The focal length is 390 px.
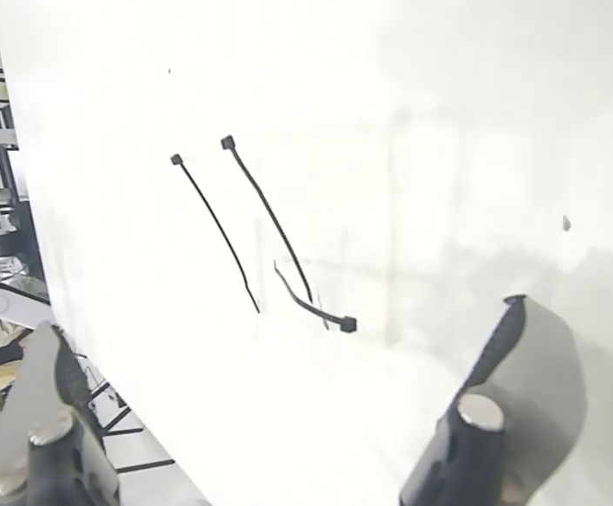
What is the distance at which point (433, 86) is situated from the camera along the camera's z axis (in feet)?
0.442

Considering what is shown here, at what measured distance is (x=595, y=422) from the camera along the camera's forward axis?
0.111 metres

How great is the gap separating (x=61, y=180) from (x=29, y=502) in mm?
525

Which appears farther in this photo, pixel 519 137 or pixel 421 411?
pixel 421 411

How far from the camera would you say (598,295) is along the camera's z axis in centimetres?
10.8

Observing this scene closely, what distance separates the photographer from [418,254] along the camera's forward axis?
0.147 m

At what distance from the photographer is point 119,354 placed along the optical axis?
0.495 m

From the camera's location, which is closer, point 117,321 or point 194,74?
point 194,74

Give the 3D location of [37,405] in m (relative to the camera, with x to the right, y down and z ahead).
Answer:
(-0.064, 0.036, 0.084)

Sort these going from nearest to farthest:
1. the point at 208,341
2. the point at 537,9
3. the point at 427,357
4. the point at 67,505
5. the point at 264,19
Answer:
1. the point at 67,505
2. the point at 537,9
3. the point at 427,357
4. the point at 264,19
5. the point at 208,341

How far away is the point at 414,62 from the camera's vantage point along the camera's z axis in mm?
138

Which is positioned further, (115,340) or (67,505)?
(115,340)

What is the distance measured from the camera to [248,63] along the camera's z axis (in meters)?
0.198

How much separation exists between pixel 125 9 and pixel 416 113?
24.0cm

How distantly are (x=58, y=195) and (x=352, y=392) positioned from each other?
0.517 meters

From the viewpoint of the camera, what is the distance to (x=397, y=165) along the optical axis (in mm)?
149

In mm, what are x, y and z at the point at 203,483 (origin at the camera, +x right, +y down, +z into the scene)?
(-104, 232, 355)

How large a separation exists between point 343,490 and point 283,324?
3.88 inches

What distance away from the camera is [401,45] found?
5.53 inches

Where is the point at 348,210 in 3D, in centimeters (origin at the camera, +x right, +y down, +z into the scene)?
(1.7, -1.6, 16.9)

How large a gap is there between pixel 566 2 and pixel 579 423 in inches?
3.97

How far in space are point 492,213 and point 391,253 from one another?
0.135 feet

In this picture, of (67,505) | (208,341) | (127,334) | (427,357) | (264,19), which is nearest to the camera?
(67,505)
